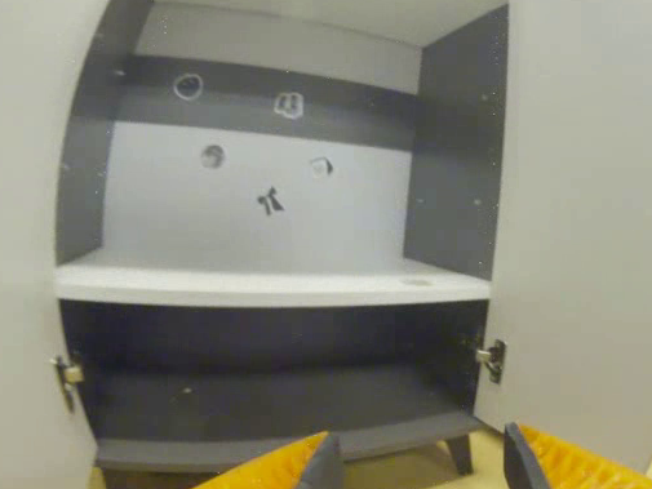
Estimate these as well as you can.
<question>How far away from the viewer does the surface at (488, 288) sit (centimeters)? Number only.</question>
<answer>49.1</answer>
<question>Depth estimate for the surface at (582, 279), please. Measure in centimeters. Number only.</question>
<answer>35.0</answer>
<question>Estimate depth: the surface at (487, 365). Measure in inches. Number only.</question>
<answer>19.2</answer>
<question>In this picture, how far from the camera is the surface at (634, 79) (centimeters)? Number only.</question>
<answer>27.3</answer>
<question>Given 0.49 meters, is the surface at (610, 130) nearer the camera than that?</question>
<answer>yes</answer>
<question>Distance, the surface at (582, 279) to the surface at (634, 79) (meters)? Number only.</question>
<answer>0.234</answer>
